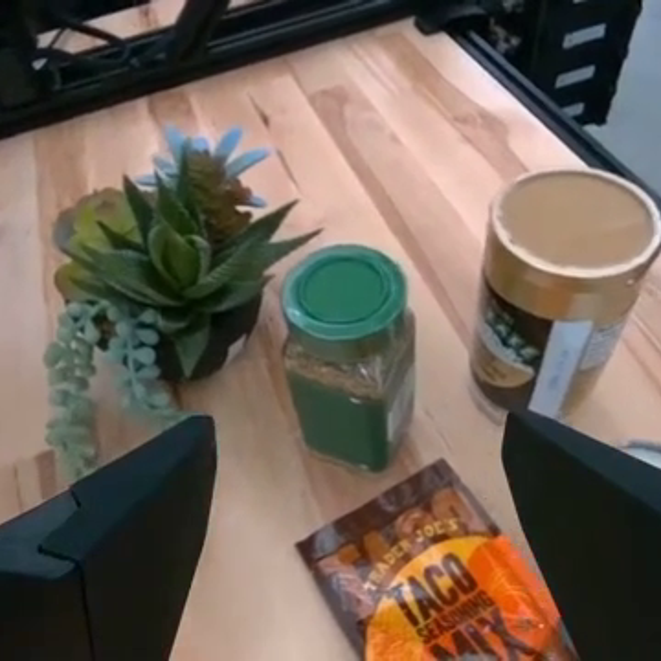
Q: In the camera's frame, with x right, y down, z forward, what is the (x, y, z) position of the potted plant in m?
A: -0.059, -0.032, 0.247
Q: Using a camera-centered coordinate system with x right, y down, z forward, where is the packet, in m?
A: 0.058, 0.102, 0.240
